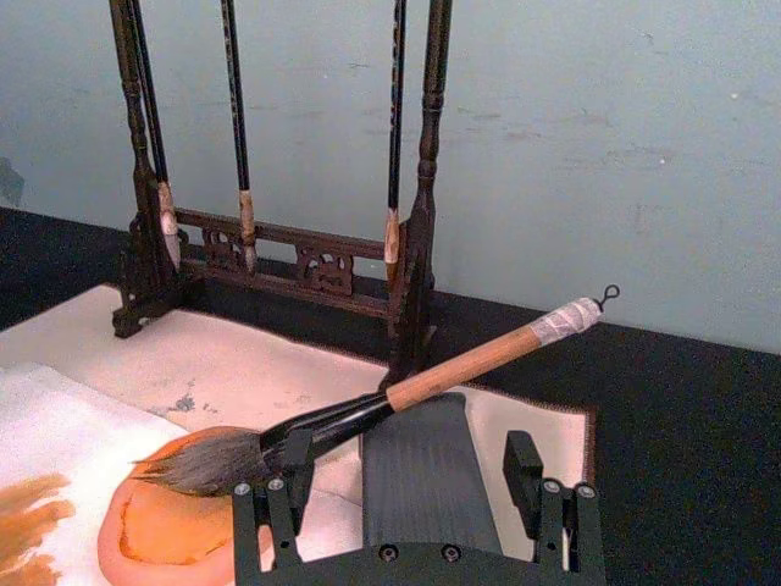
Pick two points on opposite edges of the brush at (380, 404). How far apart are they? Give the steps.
Physical span ≈ 23.0 cm
Endpoints: (164, 486), (588, 327)
Apparent span = √((588 − 164)² + (486 − 327)²) = 453 px
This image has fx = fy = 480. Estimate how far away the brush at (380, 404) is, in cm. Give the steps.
Distance from the camera = focal length × physical span / apparent span = 480 × 23.0 / 453 = 24.4 cm
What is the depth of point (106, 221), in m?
0.696
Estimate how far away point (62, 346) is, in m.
0.411
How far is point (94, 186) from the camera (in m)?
0.676
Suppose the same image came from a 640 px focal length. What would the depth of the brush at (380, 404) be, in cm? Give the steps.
Distance from the camera = focal length × physical span / apparent span = 640 × 23.0 / 453 = 32.5 cm
